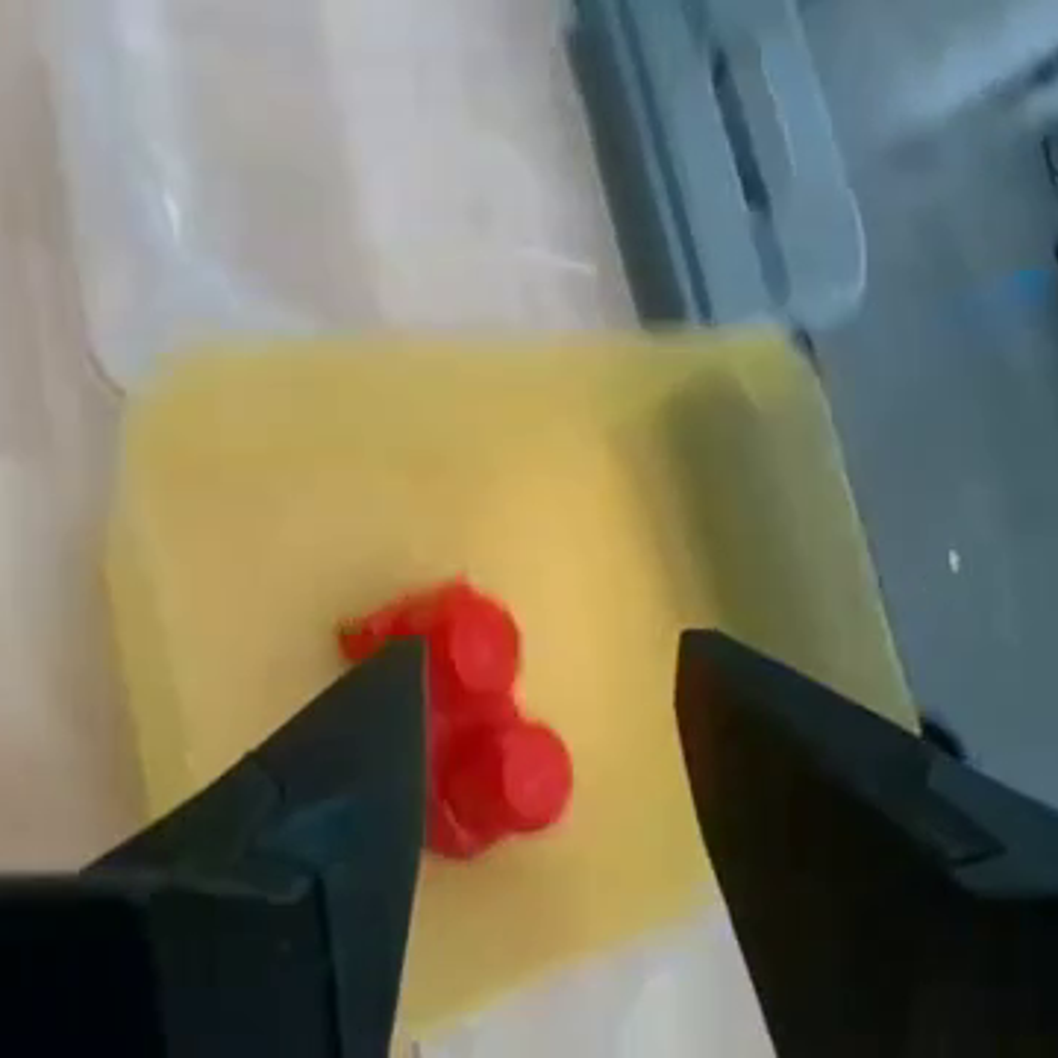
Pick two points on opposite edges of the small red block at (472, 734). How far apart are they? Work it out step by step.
Actual size ≈ 6.3 cm
Opposite edges: (409, 594), (518, 836)
Size in the image = sqrt((518 - 409)^2 + (836 - 594)^2) = 265 px
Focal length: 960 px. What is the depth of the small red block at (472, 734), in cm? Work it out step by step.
Distance from the camera = focal length * actual size / size in the image = 960 * 6.3 / 265 = 22.8 cm
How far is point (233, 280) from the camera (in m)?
0.251
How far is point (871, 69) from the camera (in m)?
2.137
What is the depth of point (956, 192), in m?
2.206
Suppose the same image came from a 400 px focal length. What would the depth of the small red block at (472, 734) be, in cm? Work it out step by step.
Distance from the camera = focal length * actual size / size in the image = 400 * 6.3 / 265 = 9.5 cm
